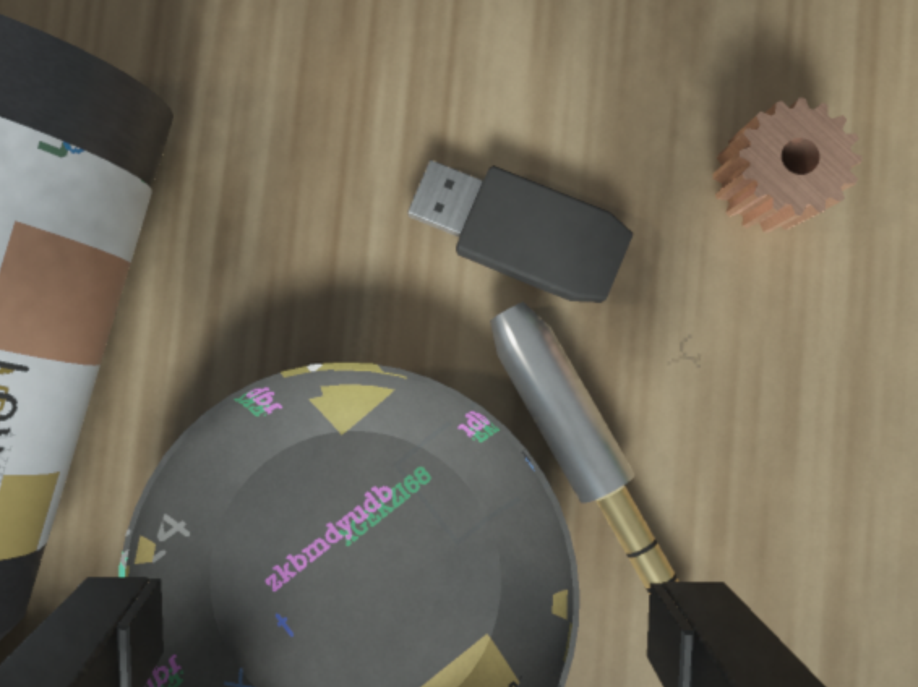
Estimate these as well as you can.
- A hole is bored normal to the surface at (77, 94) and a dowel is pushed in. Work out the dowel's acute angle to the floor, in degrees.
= 38
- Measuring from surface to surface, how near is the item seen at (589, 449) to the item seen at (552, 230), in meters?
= 0.004
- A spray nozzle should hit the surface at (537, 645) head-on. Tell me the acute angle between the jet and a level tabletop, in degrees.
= 41
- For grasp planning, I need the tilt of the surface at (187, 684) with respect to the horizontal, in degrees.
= 48
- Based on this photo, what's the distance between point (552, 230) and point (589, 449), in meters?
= 0.044
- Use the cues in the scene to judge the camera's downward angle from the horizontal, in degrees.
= 86
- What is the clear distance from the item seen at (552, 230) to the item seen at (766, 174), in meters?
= 0.020
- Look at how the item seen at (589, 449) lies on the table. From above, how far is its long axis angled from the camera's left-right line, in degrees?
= 61
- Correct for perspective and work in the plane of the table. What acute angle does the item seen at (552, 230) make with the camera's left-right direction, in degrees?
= 23
